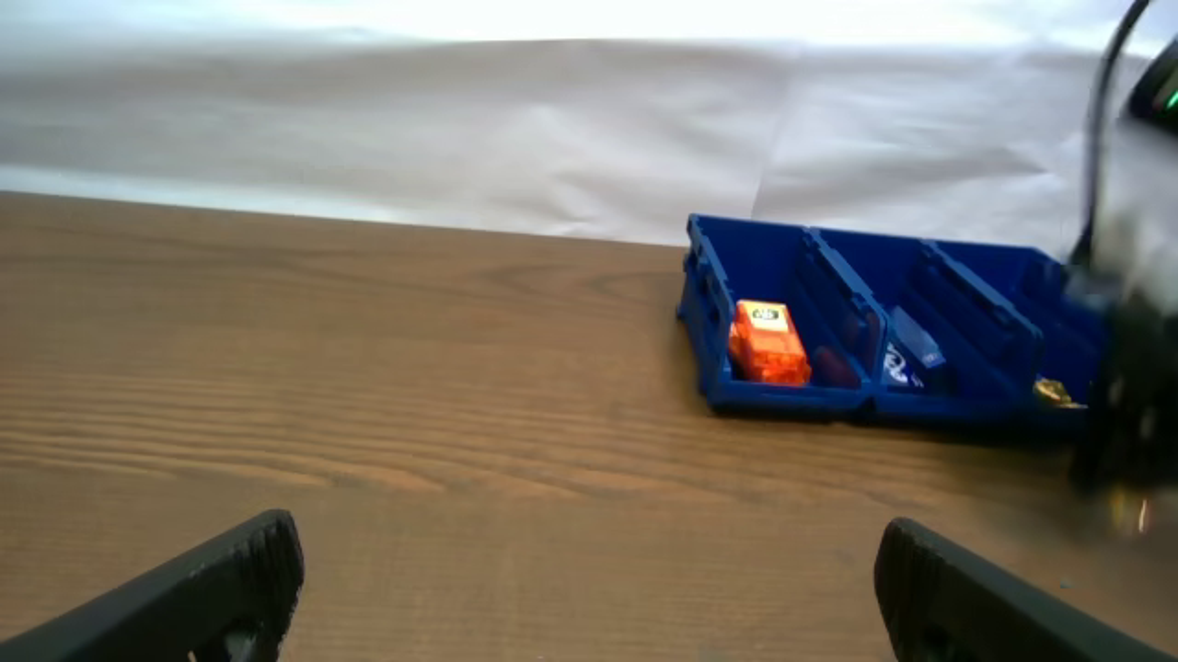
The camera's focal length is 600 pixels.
Side to side, the width of the orange candy at pixel (766,350) is about 47 millimeters.
Measured from the camera, the farther of the white sheet at pixel (549,118) and the orange candy at pixel (766,350) is the white sheet.
The depth of the blue box at pixel (980,293) is 409 millimeters.
